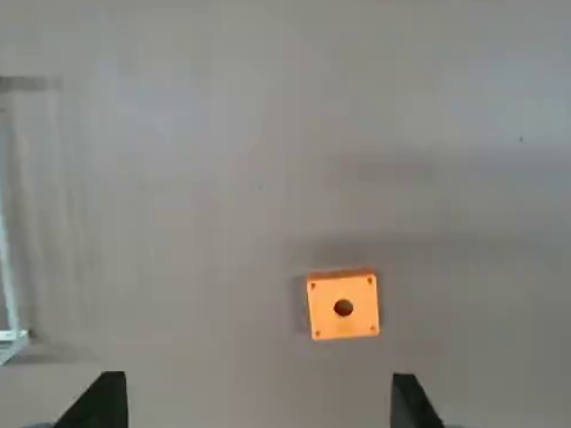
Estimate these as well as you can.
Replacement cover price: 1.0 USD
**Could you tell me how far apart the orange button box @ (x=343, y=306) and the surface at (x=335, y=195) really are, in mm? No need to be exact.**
Between the orange button box @ (x=343, y=306) and the surface at (x=335, y=195), the distance is 128 millimetres.

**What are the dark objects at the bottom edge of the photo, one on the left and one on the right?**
They appear to be the fingers of the gripper.

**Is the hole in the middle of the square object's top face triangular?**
No, the hole in the middle of the top face is round.

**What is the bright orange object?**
It is a square, box-like piece with a central hole and a small mark near each corner.

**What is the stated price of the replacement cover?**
The stated price of the replacement cover is 1.0 USD.

